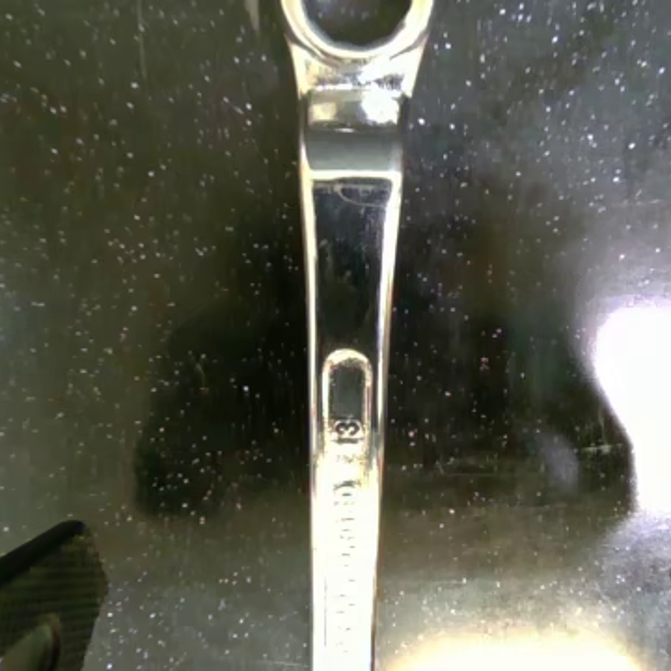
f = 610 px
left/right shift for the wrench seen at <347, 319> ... 0.006 m left.
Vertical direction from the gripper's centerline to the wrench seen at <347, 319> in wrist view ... Up.
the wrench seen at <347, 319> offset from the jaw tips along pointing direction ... 0.021 m.
